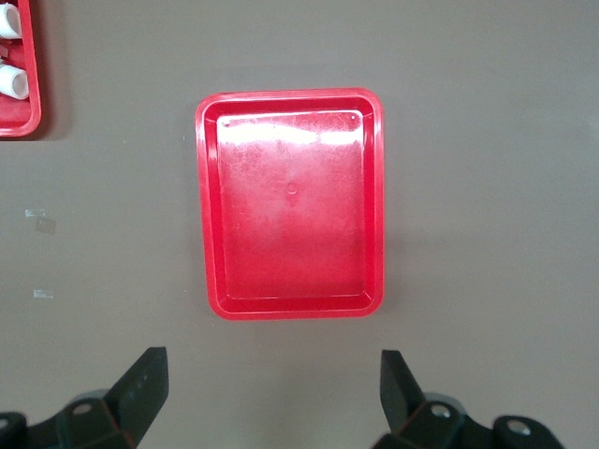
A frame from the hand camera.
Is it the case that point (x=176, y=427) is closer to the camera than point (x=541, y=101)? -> No
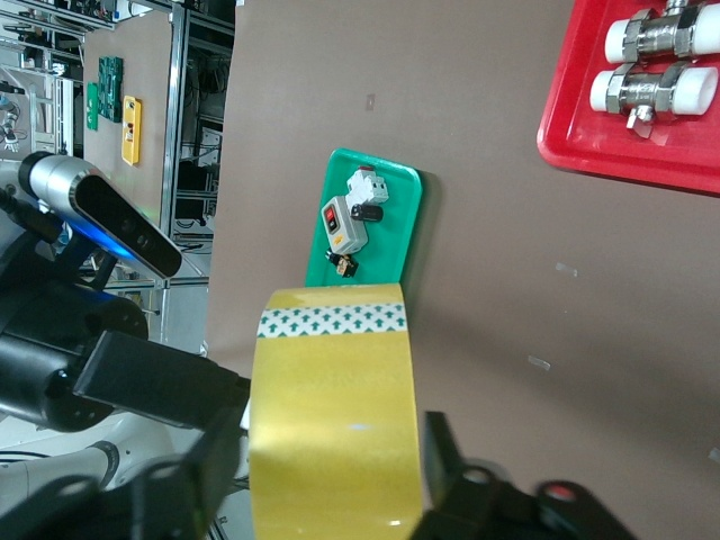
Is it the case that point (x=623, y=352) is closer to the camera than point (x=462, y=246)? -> Yes
